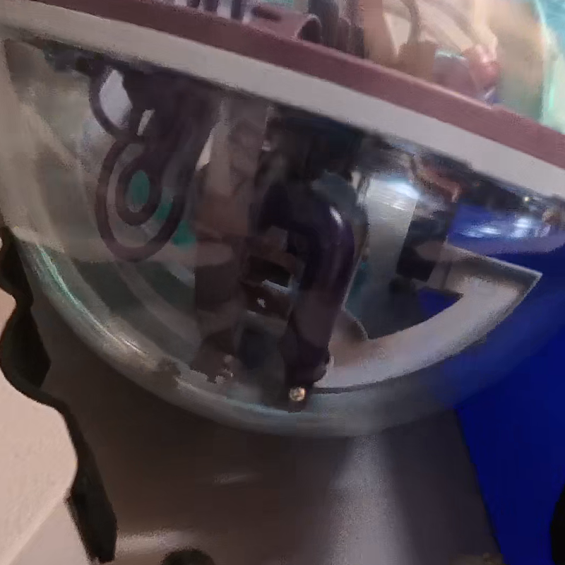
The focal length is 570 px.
What's the z-distance of point (388,44) from the camera in cm? Digits only.

8.2

Estimate the true distance between the ball at (316,92) and point (388,44). In cm, please. Digits only.

2.1

Checking: how far is point (239,338) from point (492,217) in cm? Digits only.

4.7

Please tell me the depth of the ball at (316,92) as seen from the camera. In cm, please. Digits only.

6.9

which is nearer, point (492,217) or point (501,465)

point (492,217)

What is the Euclidean distance between point (403,209) and point (405,44) in cm? Digits only.

2.5

